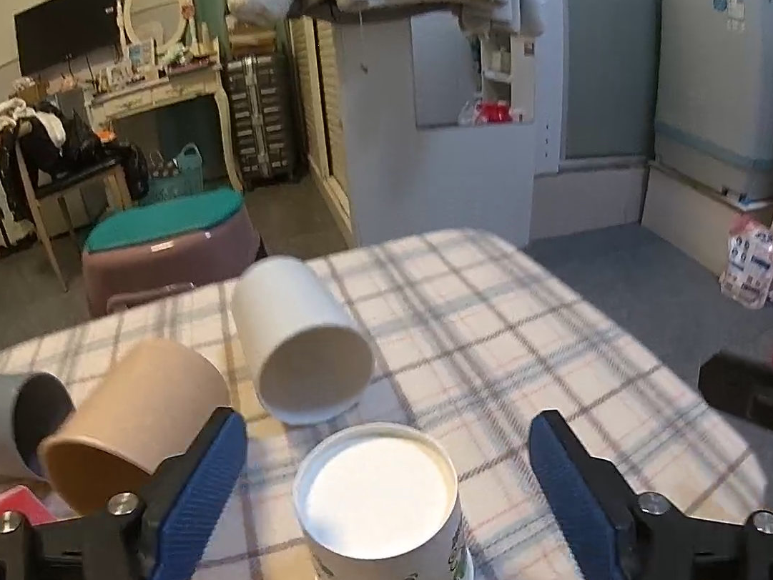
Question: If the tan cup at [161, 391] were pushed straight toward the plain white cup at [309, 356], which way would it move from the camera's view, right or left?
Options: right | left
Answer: right

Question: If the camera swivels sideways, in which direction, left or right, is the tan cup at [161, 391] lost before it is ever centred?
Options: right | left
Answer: right

